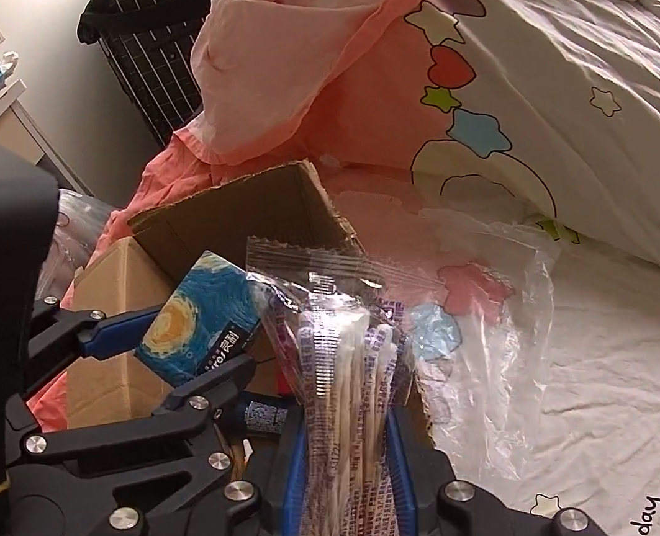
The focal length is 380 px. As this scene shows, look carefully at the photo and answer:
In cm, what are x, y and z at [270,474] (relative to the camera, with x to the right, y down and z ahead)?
(-1.5, 4.8, 7.9)

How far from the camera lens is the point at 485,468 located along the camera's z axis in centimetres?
25.0

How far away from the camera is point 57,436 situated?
85 mm

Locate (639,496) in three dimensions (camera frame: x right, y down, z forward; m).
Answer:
(0.301, 0.208, 0.224)

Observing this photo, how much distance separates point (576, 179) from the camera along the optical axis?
332 millimetres

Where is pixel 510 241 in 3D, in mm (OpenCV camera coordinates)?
(182, -31, 355)

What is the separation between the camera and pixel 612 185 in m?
0.312

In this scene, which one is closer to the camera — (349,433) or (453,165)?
(349,433)

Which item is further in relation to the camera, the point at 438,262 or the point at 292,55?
the point at 438,262

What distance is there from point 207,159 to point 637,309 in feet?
1.841

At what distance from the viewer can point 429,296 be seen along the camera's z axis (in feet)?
1.243

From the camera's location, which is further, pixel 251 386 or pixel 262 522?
pixel 251 386

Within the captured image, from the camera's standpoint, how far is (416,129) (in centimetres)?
39.0

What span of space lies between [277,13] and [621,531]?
0.592 metres

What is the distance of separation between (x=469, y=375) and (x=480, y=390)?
20 mm

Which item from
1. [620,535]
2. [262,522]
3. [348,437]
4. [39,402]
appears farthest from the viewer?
[39,402]

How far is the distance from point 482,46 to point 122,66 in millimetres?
755

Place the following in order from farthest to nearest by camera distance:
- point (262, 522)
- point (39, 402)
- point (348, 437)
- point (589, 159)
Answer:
point (39, 402) → point (589, 159) → point (348, 437) → point (262, 522)

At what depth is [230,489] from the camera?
7.2 centimetres

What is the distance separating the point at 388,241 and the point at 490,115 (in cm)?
17.7

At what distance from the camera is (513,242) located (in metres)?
0.353

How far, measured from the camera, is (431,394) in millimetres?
326

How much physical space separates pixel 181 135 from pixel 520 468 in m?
0.604
